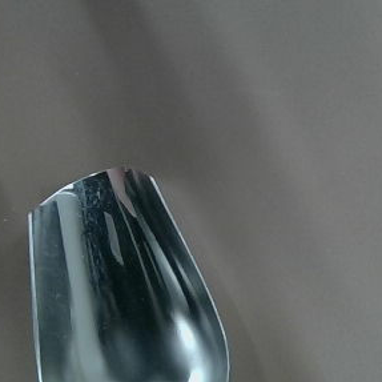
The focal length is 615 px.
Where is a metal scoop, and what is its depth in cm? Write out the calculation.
Location: (125, 328)
Endpoints: (39, 375), (228, 353)
Size in pixels = √((228 - 39)² + (375 - 353)²) = 190 px
Physical size ≈ 9.6 cm
Depth = focal length · physical size / size in pixels = 615 · 9.6 / 190 = 31.1 cm
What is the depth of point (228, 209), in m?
0.318
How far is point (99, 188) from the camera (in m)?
0.313
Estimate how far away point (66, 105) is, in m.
0.324
